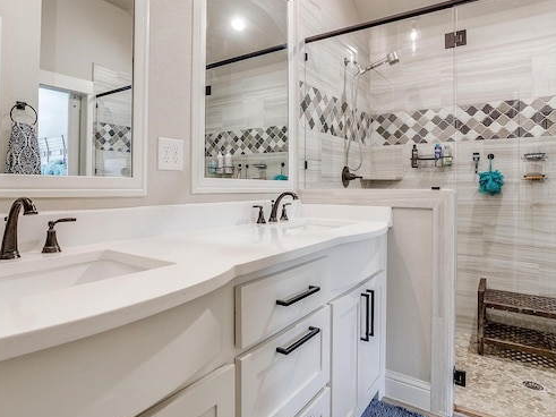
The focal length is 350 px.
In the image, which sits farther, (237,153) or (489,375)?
(489,375)

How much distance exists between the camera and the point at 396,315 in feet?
5.66

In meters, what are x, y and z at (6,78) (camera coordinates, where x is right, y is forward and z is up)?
(-0.70, 0.86, 0.33)

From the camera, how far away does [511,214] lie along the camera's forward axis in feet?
8.43

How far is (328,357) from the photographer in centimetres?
119

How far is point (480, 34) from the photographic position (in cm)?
255

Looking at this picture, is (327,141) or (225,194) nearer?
(225,194)

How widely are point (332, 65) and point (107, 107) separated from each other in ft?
5.57

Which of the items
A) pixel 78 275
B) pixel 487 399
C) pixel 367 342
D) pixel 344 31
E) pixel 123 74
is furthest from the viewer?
pixel 344 31

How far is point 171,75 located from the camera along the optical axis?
128cm

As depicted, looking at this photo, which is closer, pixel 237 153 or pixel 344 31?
pixel 237 153

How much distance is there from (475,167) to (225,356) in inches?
101

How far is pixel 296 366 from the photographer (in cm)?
100

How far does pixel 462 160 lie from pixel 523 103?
0.52m

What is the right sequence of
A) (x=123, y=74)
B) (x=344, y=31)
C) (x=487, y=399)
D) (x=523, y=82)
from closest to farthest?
(x=123, y=74) → (x=487, y=399) → (x=344, y=31) → (x=523, y=82)

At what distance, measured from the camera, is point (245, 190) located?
1.68 meters

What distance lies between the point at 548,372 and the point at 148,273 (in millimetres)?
2365

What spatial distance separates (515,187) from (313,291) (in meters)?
2.19

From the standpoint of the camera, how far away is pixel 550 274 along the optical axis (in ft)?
7.98

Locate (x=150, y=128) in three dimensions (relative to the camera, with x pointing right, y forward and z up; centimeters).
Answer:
(-45, 121, 28)

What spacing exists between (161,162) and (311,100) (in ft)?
4.15

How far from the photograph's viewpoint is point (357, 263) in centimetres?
138

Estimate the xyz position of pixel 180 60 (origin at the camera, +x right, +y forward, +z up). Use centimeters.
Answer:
(-38, 132, 57)
